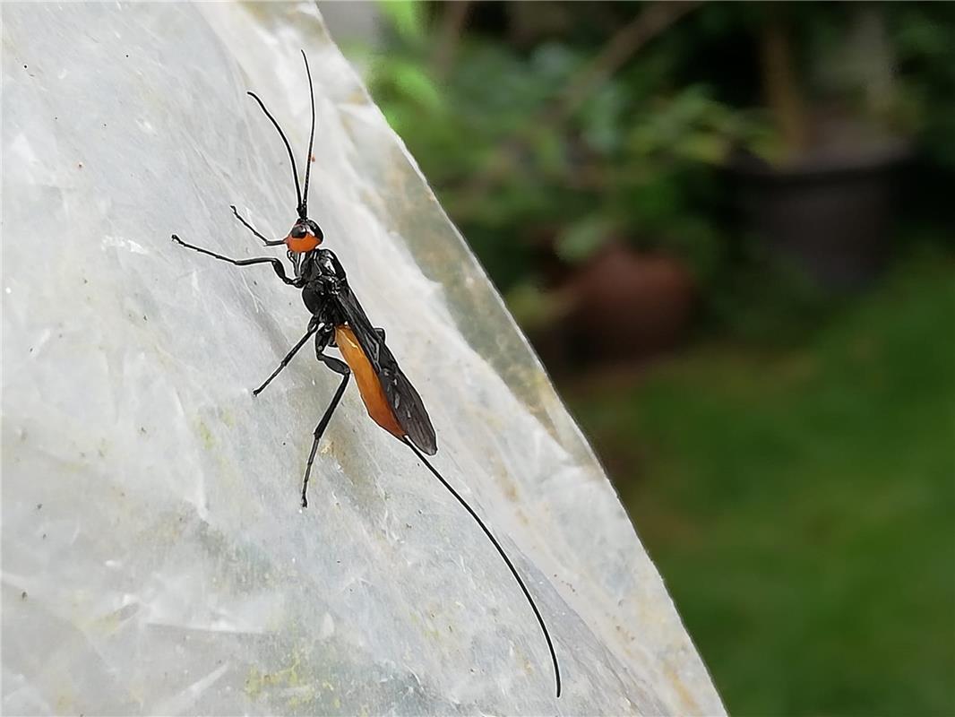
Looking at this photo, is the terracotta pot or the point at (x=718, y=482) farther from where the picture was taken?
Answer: The terracotta pot
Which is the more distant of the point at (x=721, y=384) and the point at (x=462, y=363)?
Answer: The point at (x=721, y=384)
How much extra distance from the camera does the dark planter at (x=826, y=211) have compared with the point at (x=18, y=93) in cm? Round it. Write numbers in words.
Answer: One hundred eighty-seven centimetres
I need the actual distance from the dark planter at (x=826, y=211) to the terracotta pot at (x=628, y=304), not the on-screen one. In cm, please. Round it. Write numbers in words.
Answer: Forty-two centimetres
